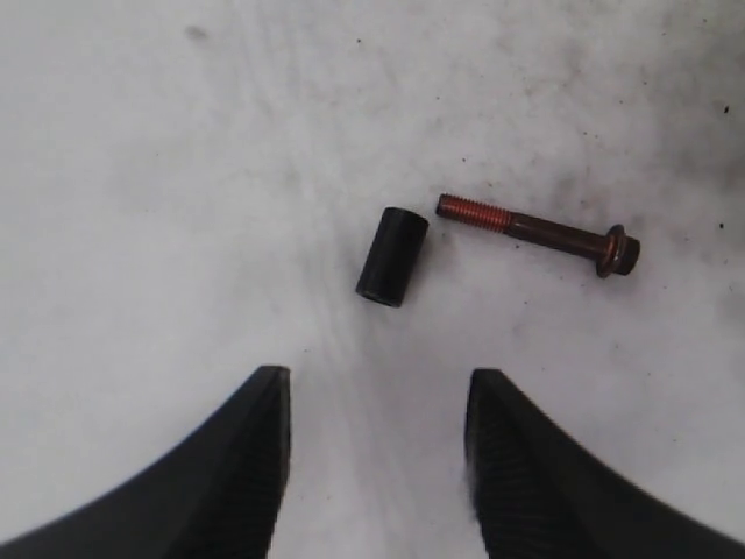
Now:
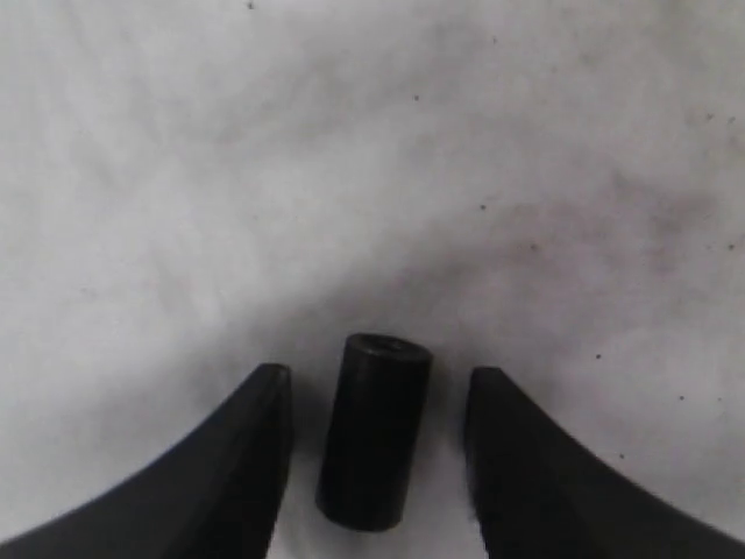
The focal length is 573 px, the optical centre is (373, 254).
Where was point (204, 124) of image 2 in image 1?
[326, 100]
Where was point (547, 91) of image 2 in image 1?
[501, 112]
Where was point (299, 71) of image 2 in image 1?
[379, 83]
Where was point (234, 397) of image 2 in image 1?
on the gripper
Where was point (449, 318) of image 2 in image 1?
[438, 217]
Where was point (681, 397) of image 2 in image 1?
[558, 279]
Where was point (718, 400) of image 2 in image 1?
[578, 283]
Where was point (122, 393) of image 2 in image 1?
[256, 228]
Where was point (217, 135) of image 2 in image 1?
[332, 106]
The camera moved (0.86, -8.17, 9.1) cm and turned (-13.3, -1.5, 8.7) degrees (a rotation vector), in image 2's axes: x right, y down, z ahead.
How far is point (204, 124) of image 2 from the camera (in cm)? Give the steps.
Match in image 1: (326, 100)
Lens distortion: small
Without the rotation = (326, 100) rotated by (13.3, 1.5, -8.7) degrees = (302, -45)
Parallax in y = -45 - 124 = -169 px
Pixels from centre = -45 - 254 = -299 px
Depth = (focal length × move down - pixels from centre × move ahead) / parallax = (573 × (-8.17) - (-299) × 9.1) / (-169) = (-4681.41 - (-2720.9)) / (-169) = -1960.51 / (-169) = 11.6 cm
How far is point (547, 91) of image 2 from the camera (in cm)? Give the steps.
Match in image 1: (501, 112)
Lens distortion: small
Without the rotation = (501, 112) rotated by (13.3, 1.5, -8.7) degrees = (494, -63)
Parallax in y = -63 - 91 = -154 px
Pixels from centre = -63 - 254 = -317 px
Depth = (focal length × move down - pixels from centre × move ahead) / parallax = (573 × (-8.17) - (-317) × 9.1) / (-154) = (-4681.41 - (-2884.7)) / (-154) = -1796.71 / (-154) = 11.7 cm
